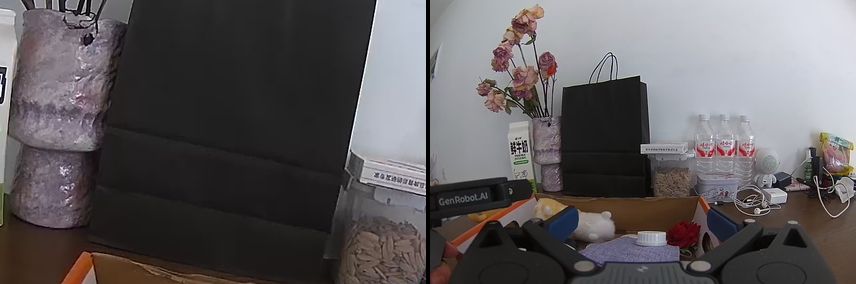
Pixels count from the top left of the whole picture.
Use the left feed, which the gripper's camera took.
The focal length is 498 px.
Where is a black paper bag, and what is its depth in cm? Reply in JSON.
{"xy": [236, 123], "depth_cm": 50.4}
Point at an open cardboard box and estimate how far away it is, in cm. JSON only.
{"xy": [129, 276], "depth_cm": 32.0}
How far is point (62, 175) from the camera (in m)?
0.53
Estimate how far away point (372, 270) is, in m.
0.51
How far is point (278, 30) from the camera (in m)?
0.49
